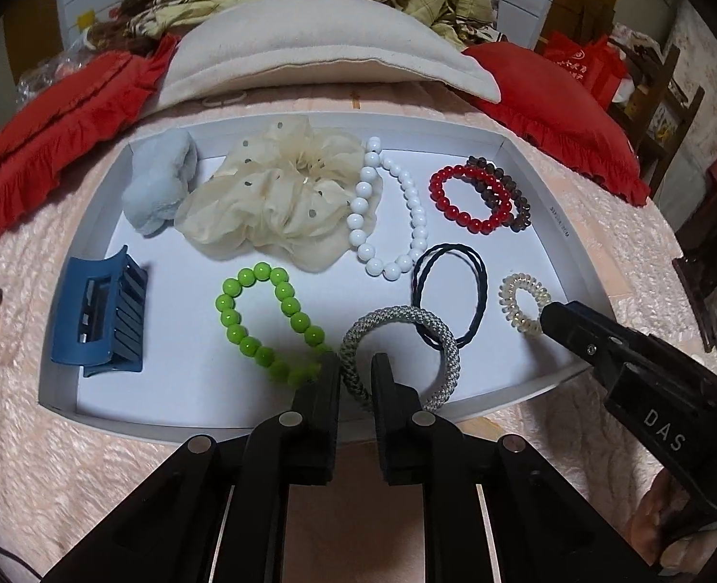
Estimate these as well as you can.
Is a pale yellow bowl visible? No.
Can you tell me whether point 511,365 or the tray at pixel 525,171 is closer to the camera? Don't guess: give none if it isn't shown. Point 511,365 is in front.
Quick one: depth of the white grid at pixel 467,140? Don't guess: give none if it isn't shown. none
